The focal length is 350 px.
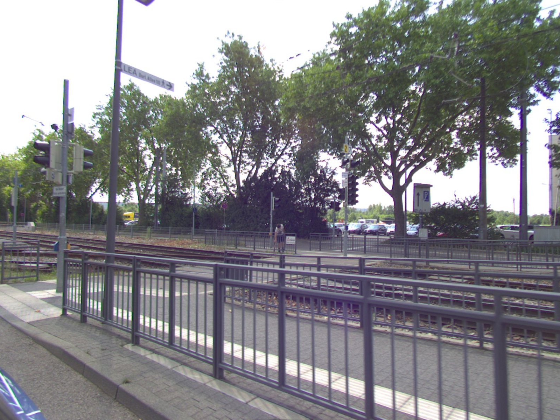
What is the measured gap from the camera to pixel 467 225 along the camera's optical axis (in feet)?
79.5

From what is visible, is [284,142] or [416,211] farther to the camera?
[284,142]

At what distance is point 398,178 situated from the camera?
2592cm

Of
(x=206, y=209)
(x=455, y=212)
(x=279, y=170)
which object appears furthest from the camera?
(x=206, y=209)

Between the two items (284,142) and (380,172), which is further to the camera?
(284,142)

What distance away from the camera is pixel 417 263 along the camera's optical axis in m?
12.5

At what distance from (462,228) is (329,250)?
1276 centimetres

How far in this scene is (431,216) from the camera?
24.8 meters

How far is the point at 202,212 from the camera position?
4000 centimetres

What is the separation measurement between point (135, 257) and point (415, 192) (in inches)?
737

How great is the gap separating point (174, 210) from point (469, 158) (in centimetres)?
3250

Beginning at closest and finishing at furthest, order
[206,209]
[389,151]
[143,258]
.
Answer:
[143,258] → [389,151] → [206,209]

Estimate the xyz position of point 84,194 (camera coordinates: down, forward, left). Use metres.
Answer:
(-2.74, 61.89, 34.61)

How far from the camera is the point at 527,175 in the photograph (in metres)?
21.2

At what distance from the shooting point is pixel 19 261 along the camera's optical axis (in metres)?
9.17

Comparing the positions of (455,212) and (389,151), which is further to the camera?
(389,151)

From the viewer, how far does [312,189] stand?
103 feet

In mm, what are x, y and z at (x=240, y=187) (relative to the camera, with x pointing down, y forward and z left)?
(-2211, 34448, 3862)

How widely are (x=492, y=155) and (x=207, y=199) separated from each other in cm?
2877

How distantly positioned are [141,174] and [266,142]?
29.6m

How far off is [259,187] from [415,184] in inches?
588

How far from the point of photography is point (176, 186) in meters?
43.6

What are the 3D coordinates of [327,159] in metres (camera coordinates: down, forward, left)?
(-3.94, 27.82, -3.76)
